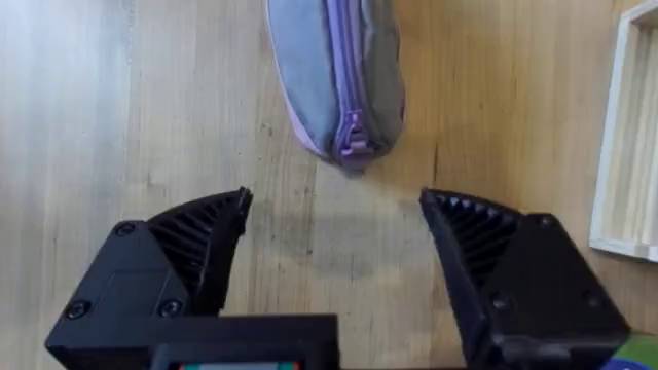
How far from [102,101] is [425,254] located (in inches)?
10.39

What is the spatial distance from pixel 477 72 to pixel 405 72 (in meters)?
0.056

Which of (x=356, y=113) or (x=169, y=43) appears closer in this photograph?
(x=356, y=113)

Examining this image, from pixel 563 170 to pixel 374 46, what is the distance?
197 mm

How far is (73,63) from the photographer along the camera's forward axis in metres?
0.274

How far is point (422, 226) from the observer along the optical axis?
0.285m

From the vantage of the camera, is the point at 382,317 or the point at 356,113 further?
the point at 382,317

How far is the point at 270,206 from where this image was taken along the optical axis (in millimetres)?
279

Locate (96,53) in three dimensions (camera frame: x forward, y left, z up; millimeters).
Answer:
(275, 173, 92)

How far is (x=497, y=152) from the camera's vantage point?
290 mm

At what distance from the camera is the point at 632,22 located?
0.939 feet

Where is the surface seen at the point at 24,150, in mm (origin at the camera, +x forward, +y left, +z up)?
(270, 222, 21)

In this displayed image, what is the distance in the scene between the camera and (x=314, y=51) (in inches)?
7.87

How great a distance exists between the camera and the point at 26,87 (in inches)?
10.69

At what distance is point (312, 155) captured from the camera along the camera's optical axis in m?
0.281

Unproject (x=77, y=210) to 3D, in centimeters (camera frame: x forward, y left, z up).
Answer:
(27.1, 18.4, -2.2)

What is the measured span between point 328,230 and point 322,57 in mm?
132

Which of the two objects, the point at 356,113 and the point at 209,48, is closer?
the point at 356,113

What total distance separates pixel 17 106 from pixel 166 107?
104 mm

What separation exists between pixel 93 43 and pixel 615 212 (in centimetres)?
40.6

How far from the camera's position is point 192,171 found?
276 mm
